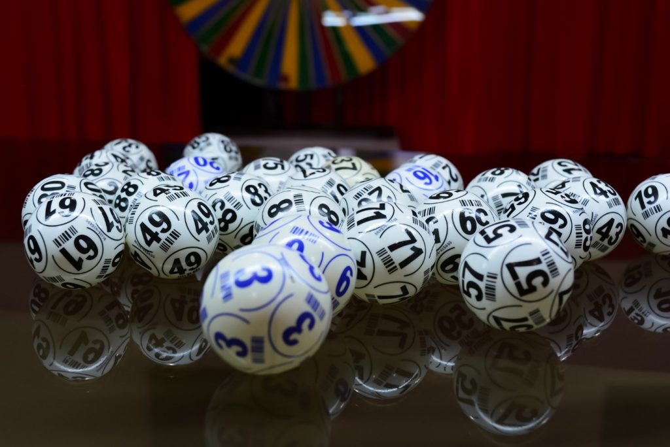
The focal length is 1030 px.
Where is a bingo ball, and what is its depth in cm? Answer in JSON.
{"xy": [264, 308], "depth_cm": 30.9}
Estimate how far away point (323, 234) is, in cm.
35.9
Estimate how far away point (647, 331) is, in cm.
37.9
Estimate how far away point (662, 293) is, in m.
0.410
